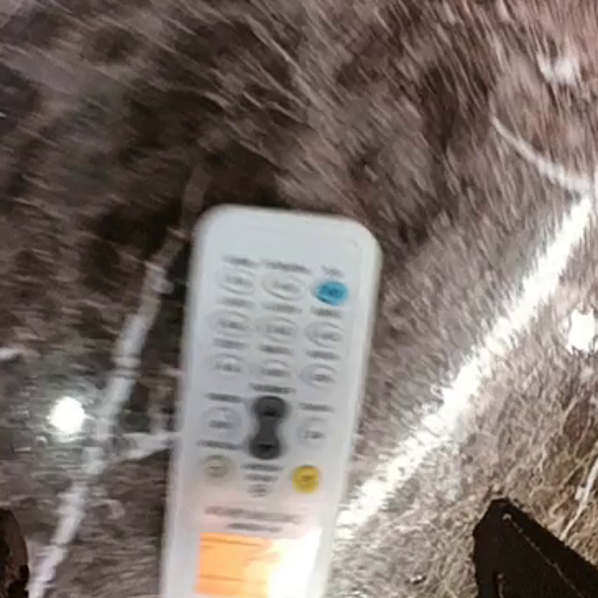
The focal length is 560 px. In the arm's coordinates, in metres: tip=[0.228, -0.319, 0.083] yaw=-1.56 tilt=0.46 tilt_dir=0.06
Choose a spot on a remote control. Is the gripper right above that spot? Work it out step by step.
Remote control: pixel (283, 283)
Spot straight below the gripper: (256, 445)
Offset right in the picture ≈ 0.007 m
Offset up in the picture ≈ 0.046 m
Picture right, in the arm's axes = (cos(yaw), sin(yaw)) = (cos(-1.56), sin(-1.56)) = (0.011, -1.000)
Picture up, in the arm's axes = (-sin(yaw), cos(yaw)) = (1.000, 0.011)
Move = offset right × picture right + offset up × picture up = 0.007 × (0.011, -1.000) + 0.046 × (1.000, 0.011) = (0.046, -0.006) m
Goal = tip + move = (0.228, -0.319) + (0.046, -0.006) = (0.274, -0.325) m
Length of the move = √(0.046² + (-0.006)²) = 0.046 m
Lined up (within 0.02 m)? 0.046 ≥ 0.02, so no
